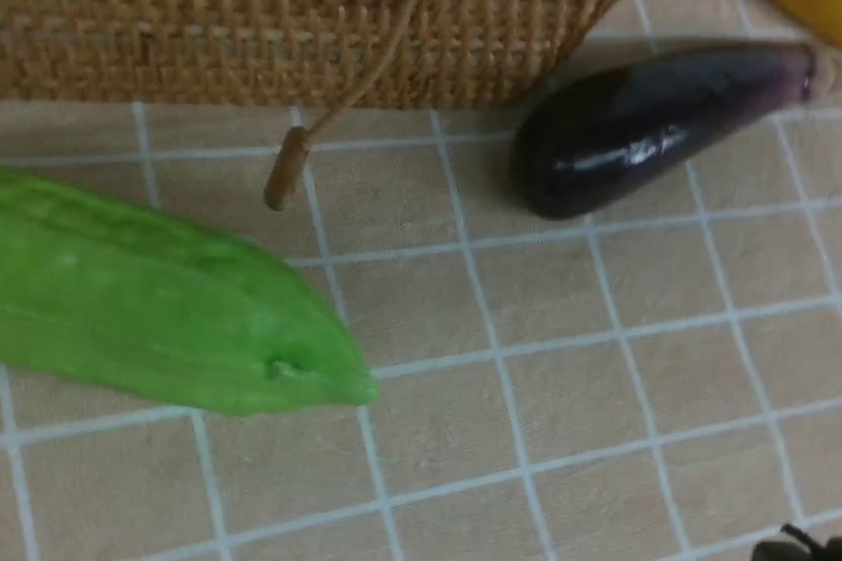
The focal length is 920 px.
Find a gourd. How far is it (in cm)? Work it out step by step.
Pixel: (110, 296)
Endpoints: (108, 387), (155, 209)
Span in the image = √((155 − 108)² + (387 − 209)²) = 184 px
Real span ≈ 4.8 cm
Depth = focal length × real span ÷ span in the image = 920 × 4.8 ÷ 184 = 24.0 cm
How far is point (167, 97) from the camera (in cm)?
28.6
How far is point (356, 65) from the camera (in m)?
0.278
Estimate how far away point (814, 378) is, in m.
0.347
